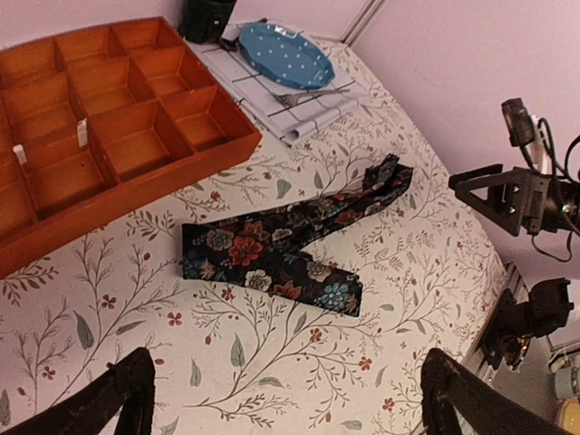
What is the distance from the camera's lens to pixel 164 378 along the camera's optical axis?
0.744 ft

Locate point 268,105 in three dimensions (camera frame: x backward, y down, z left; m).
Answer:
(-0.449, -0.163, 0.028)

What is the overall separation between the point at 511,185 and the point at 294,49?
48.1 centimetres

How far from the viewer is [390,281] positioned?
39.6 cm

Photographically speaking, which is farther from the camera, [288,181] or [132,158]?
[288,181]

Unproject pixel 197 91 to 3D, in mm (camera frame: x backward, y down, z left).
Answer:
(-335, -143, 106)

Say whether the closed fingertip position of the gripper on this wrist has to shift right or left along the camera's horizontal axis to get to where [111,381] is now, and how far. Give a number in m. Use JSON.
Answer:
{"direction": "left", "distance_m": 0.049}

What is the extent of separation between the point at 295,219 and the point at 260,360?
0.16 metres

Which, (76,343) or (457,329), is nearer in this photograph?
(76,343)

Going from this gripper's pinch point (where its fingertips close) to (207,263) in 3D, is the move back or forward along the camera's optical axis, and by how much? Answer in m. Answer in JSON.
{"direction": "forward", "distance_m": 0.177}

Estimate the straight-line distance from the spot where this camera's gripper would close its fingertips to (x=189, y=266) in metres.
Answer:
0.19

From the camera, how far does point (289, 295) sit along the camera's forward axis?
0.972 feet

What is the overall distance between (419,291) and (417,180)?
0.747 ft

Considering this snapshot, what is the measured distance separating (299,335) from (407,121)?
0.55 meters

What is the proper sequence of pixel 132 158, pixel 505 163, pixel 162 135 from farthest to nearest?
pixel 505 163 > pixel 162 135 > pixel 132 158

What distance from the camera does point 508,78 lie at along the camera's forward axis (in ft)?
1.66

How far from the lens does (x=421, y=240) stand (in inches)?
18.46

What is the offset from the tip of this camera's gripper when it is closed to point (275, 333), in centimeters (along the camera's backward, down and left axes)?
(-20.0, 6.9, 1.2)

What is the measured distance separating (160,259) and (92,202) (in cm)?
8.7

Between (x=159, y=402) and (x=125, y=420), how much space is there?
17.8 cm

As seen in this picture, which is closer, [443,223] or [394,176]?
[394,176]

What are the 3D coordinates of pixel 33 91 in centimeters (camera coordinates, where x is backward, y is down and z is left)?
(-24.3, -13.5, 28.1)

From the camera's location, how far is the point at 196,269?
0.871 feet

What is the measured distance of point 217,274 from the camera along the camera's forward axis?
0.28m

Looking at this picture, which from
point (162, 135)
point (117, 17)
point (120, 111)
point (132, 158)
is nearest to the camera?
point (120, 111)

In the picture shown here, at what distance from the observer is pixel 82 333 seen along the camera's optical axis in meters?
0.21

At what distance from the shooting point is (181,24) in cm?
42.2
